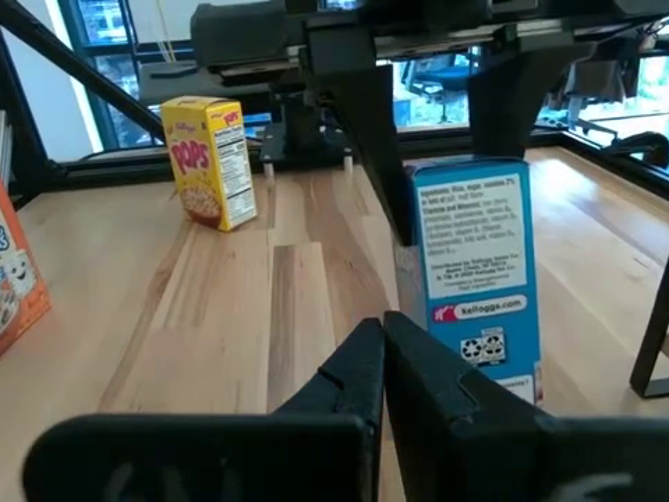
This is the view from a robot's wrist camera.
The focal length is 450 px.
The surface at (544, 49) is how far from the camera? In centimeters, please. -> Estimated at 17.5 cm.
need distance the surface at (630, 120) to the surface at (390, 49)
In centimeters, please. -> 385.6 cm or so.
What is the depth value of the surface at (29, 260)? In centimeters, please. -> It's roughly 34.0 cm from the lens.
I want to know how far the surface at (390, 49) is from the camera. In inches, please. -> About 6.8 in.
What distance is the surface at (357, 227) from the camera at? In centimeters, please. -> Maybe 45.4 cm.
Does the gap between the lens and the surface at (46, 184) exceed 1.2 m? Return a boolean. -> false
